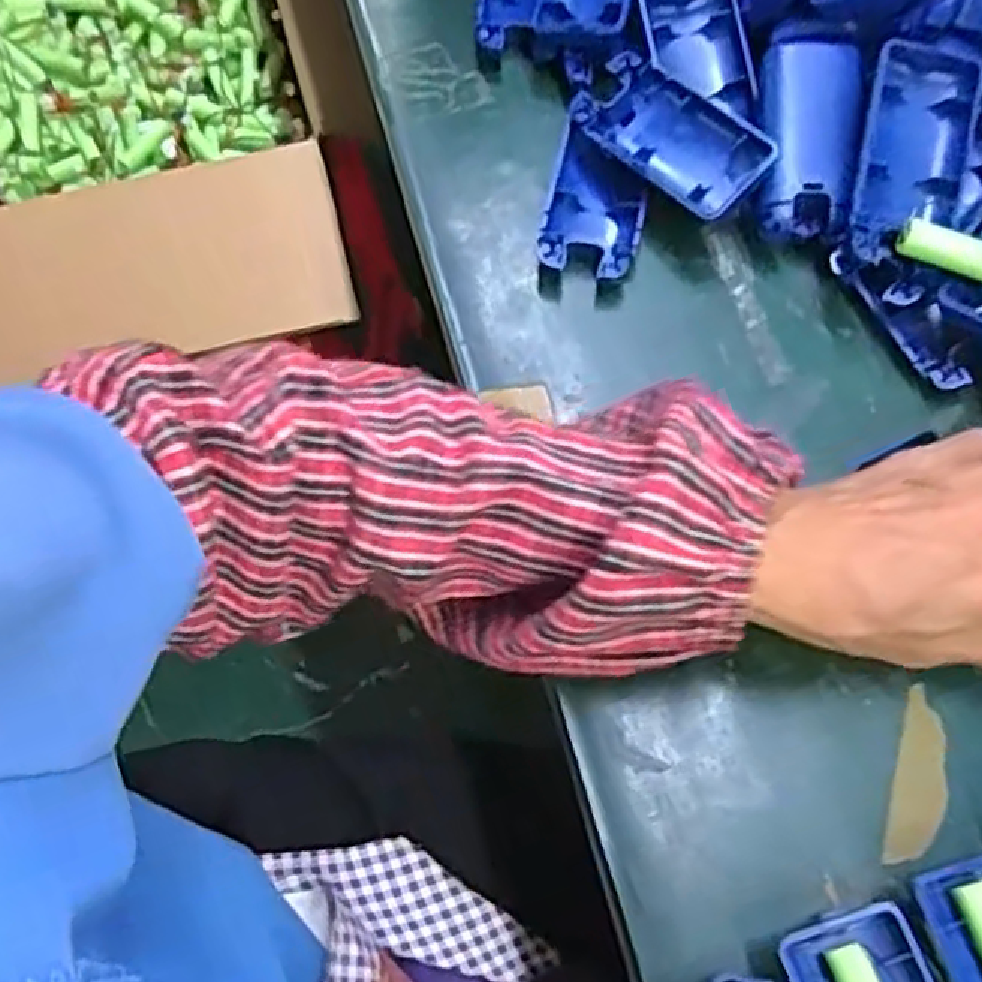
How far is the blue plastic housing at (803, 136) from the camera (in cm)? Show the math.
Edge pixels: (812, 29), (805, 243)
Physical size ≈ 9.4 cm
Size in the image = √((812 − 805)² + (243 − 29)²) = 214 px
Focal length ≈ 960 px
Depth = focal length × physical size ÷ size in the image = 960 × 9.4 ÷ 214 = 42.2 cm
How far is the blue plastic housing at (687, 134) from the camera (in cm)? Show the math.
Edge pixels: (595, 99), (746, 200)
Physical size ≈ 8.2 cm
Size in the image = √((746 − 595)² + (200 − 99)²) = 182 px
Depth = focal length × physical size ÷ size in the image = 960 × 8.2 ÷ 182 = 43.3 cm
